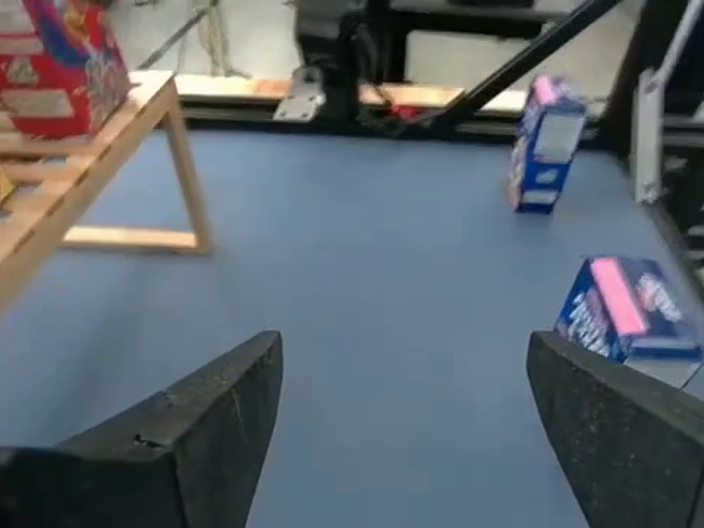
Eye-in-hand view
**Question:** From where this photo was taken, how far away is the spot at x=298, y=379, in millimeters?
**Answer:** 363 mm

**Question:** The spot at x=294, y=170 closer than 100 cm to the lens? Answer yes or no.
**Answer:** Yes

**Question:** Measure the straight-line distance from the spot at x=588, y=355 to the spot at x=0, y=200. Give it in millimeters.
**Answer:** 265 mm

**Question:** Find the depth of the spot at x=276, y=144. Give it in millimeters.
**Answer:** 618 mm

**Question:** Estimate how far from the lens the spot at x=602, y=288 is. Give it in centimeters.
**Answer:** 25.9 cm

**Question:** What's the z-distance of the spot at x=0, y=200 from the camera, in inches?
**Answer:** 9.2 in

